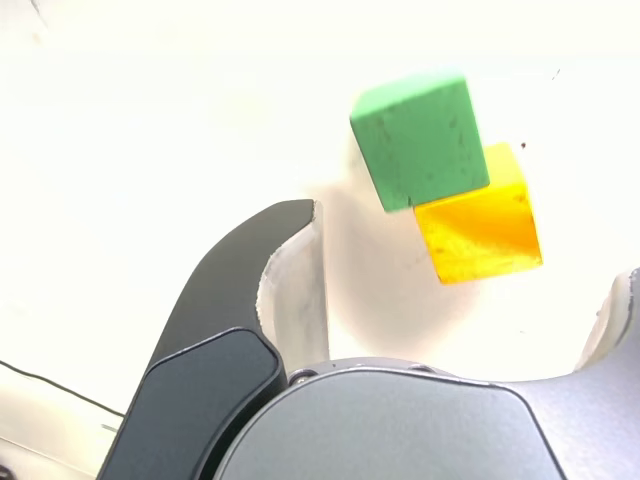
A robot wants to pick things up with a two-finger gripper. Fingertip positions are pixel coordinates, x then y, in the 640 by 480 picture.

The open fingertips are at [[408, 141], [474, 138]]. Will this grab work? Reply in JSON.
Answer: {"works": false, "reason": "too_narrow"}

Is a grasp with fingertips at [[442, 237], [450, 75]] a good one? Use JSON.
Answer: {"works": false, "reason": "too_narrow"}

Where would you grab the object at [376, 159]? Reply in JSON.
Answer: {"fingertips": [[366, 190], [540, 136]]}

